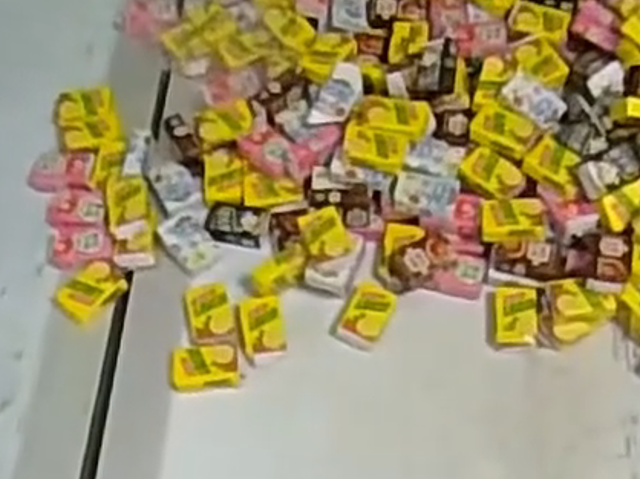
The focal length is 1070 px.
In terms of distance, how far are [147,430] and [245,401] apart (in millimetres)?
40

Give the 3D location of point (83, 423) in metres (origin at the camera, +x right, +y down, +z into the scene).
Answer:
(-0.094, 0.073, 0.423)

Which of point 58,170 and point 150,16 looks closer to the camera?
point 58,170

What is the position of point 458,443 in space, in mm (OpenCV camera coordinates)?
(54, 79, 408)

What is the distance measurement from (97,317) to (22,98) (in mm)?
140

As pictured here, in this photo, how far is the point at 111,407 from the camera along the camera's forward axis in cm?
42.5

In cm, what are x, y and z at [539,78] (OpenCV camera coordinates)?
(9.6, -7.0, 46.7)

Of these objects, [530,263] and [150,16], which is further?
[150,16]

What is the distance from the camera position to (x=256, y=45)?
0.511 m

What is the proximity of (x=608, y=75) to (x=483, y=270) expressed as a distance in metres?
0.101

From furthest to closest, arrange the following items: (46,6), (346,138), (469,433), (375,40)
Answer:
1. (46,6)
2. (375,40)
3. (346,138)
4. (469,433)

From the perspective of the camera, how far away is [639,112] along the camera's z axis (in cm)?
44.7

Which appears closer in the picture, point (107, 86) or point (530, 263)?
point (530, 263)

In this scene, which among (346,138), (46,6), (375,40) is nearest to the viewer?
(346,138)

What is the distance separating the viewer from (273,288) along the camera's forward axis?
43.7cm

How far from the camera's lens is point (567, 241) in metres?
0.436

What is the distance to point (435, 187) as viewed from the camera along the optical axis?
44.8cm

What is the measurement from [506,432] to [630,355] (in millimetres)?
63

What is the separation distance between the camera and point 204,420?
1.368ft

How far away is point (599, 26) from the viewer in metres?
0.484

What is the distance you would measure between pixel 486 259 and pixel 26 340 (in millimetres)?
194

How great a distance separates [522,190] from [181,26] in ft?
0.629

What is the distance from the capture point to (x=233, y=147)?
0.481 m
